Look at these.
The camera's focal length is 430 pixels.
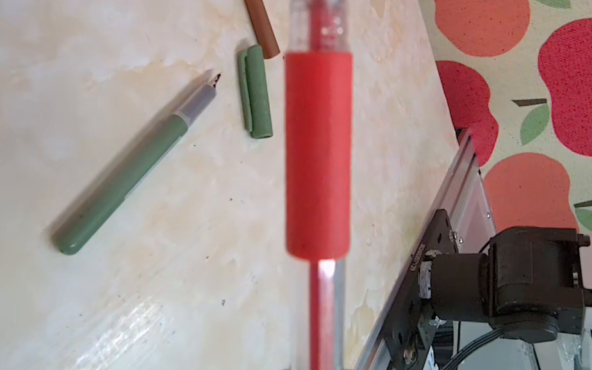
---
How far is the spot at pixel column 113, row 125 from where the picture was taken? 20.7 centimetres
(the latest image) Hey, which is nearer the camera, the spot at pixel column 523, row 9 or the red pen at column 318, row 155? the red pen at column 318, row 155
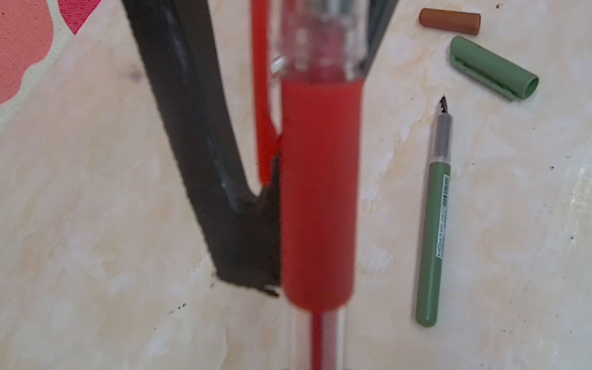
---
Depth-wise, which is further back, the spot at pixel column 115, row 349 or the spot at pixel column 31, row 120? the spot at pixel column 31, row 120
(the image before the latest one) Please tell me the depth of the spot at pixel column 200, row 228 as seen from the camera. 24.2 centimetres
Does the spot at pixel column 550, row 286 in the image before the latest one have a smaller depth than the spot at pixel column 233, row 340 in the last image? nope
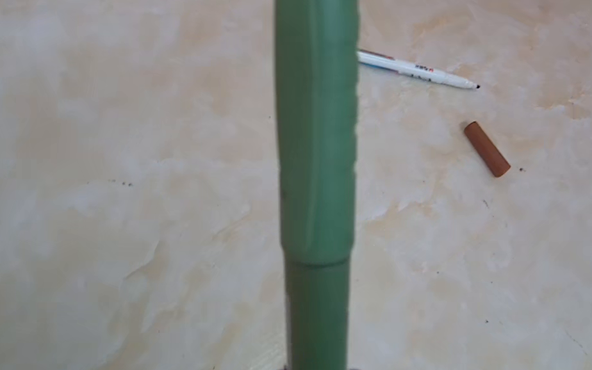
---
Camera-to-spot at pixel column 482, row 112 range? 33.3 centimetres
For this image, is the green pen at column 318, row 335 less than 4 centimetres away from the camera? nope
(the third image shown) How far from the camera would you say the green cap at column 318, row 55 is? 5.8 centimetres
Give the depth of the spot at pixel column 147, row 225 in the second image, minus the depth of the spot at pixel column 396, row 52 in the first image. -14.8 centimetres
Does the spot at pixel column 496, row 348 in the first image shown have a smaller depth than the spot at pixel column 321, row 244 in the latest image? nope
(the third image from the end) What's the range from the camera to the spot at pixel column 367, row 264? 38.0 centimetres
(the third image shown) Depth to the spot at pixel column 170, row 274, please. 24.8 centimetres
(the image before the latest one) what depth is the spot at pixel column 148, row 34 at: 8.2 centimetres
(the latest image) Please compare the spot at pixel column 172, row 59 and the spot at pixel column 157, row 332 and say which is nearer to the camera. the spot at pixel column 157, row 332
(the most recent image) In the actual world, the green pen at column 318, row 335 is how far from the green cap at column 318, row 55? 4.4 centimetres
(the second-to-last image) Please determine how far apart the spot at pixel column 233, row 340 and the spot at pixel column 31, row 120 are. 37.3 centimetres
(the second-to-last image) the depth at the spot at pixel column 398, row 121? 27.0 centimetres
